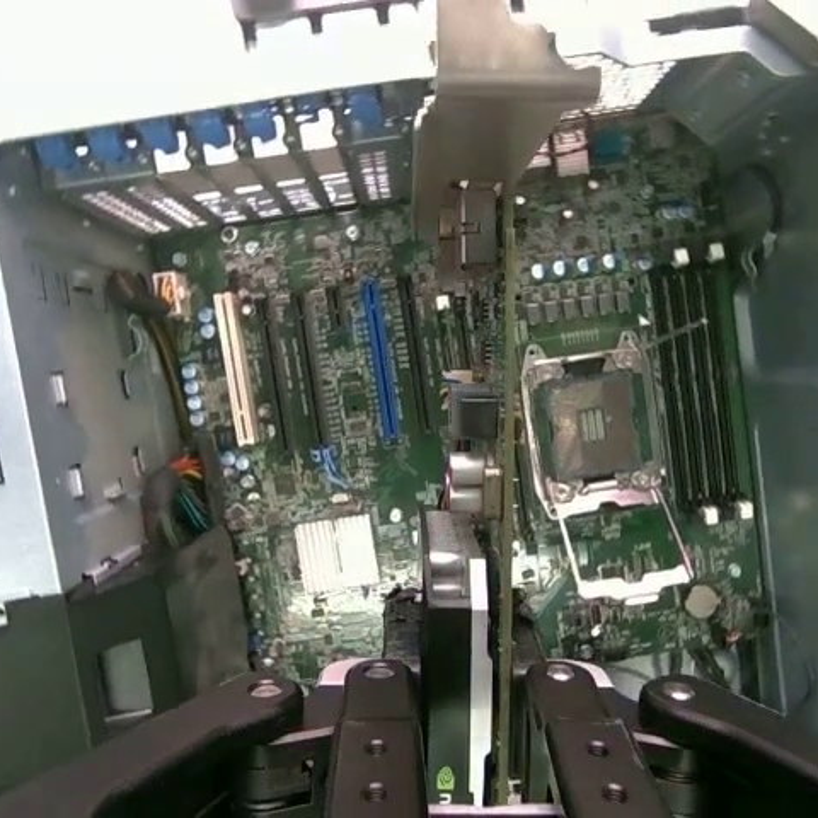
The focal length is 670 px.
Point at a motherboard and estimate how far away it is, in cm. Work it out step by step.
Location: (328, 345)
Edges: (206, 467), (736, 373)
Size in the image = sqrt((736 - 206)^2 + (467 - 373)^2) = 538 px
Physical size ≈ 31.0 cm
Distance from the camera = focal length * physical size / size in the image = 670 * 31.0 / 538 = 38.6 cm
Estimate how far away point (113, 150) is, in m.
0.263
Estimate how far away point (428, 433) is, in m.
0.388
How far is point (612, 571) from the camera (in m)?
0.397
